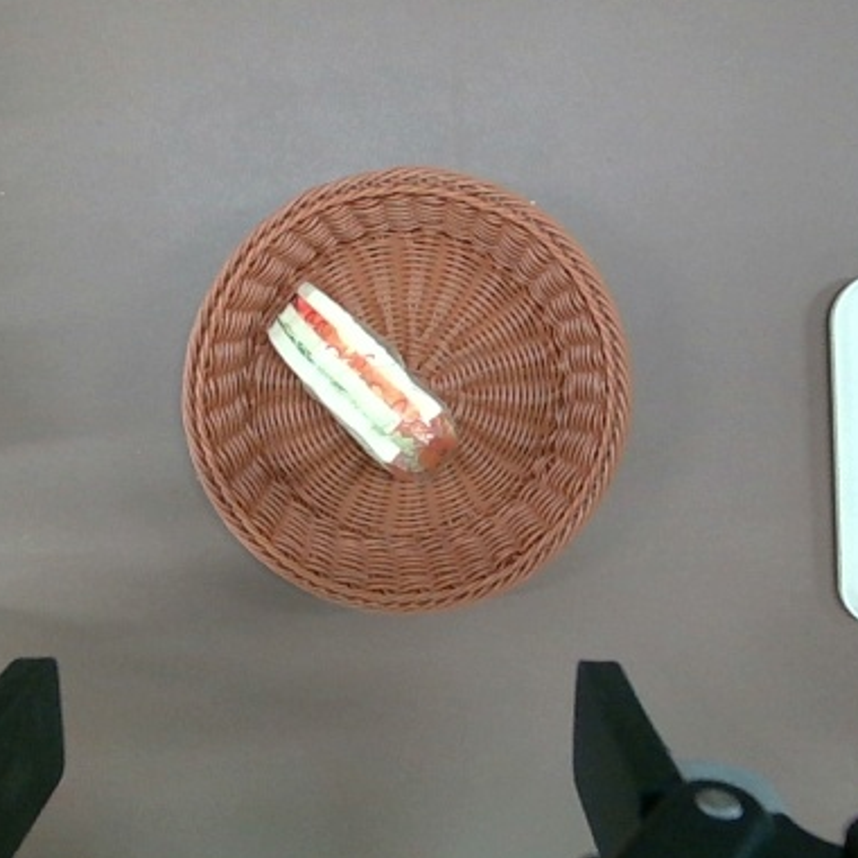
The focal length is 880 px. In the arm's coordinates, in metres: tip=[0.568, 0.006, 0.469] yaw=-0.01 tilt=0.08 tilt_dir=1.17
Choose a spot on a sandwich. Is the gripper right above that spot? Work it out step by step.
Sandwich: at (364, 380)
Spot straight below the gripper: (347, 427)
Error right in the image ~ 0.010 m
Error up in the image ~ 0.027 m
Image right, in the arm's axes = (cos(yaw), sin(yaw)) = (cos(-0.01), sin(-0.01)) = (1.000, -0.010)
Image up, in the arm's axes = (-sin(yaw), cos(yaw)) = (0.010, 1.000)
Move = error right * image right + error up * image up = 0.010 * (1.000, -0.010) + 0.027 * (0.010, 1.000) = (0.010, 0.027) m
Goal = tip + move = (0.568, 0.006) + (0.010, 0.027) = (0.578, 0.033) m
Distance to move = sqrt(0.010**2 + 0.027**2) = 0.029 m
Lined up (within 0.02 m)? 0.029 >= 0.02, so no
